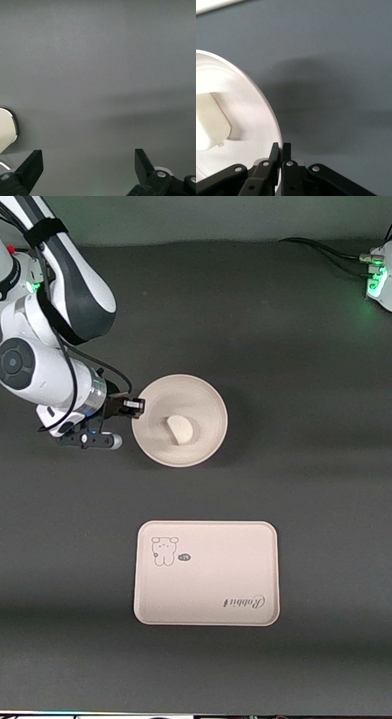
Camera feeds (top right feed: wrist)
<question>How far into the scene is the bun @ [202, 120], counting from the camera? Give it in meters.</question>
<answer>0.160 m.</answer>
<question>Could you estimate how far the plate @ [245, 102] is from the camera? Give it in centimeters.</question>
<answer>17.0 cm.</answer>
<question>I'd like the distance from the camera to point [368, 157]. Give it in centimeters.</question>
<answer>33.0 cm.</answer>
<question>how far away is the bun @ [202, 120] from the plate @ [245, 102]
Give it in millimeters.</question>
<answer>46 mm.</answer>
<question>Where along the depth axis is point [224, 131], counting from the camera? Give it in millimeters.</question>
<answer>177 mm.</answer>
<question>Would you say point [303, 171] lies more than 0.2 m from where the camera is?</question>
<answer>No.</answer>
